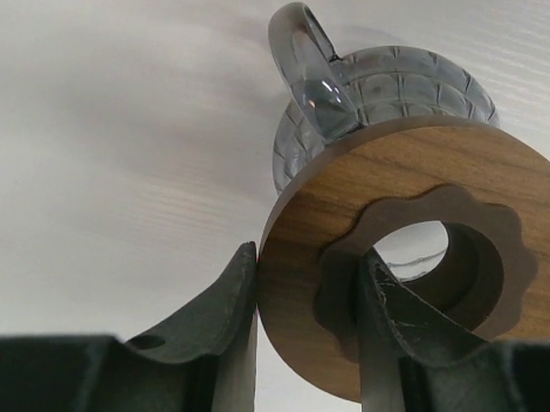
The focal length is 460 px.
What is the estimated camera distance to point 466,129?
0.374ft

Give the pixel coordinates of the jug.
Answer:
(408, 95)

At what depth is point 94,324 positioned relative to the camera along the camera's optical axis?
308 millimetres

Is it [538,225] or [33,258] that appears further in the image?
[33,258]

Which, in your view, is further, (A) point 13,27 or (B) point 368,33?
(A) point 13,27

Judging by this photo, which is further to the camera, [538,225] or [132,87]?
[132,87]

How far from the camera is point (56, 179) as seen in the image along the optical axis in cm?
26.5

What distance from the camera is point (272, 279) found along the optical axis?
0.363 ft

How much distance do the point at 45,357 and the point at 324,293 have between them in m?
0.105

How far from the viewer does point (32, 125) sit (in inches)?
9.98

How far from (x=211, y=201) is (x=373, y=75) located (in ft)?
0.383

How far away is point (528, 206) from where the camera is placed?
121 millimetres

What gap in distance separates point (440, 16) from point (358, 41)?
0.039 meters

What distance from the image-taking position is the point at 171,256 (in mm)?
277

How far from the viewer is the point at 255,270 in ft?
0.414

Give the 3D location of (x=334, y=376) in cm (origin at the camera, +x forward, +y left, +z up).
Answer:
(14.4, -1.9, -5.4)

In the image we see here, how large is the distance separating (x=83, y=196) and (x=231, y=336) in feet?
0.709

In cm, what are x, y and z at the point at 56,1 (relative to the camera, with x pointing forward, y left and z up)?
(22.4, 10.3, 9.7)
